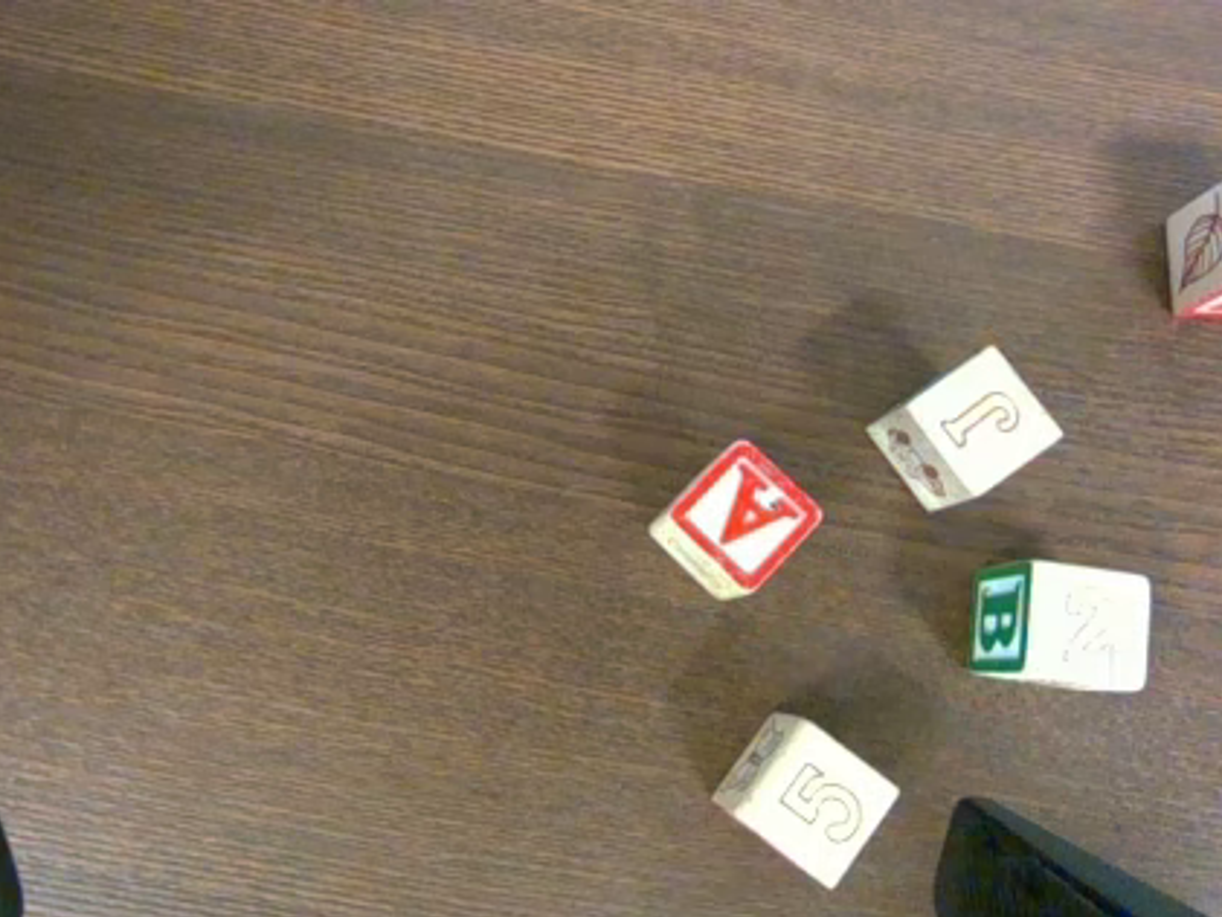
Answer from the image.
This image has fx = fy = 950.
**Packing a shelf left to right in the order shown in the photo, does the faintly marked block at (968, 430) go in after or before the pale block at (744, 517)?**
after

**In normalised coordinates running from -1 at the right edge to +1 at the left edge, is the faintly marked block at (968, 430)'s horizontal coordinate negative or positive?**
negative

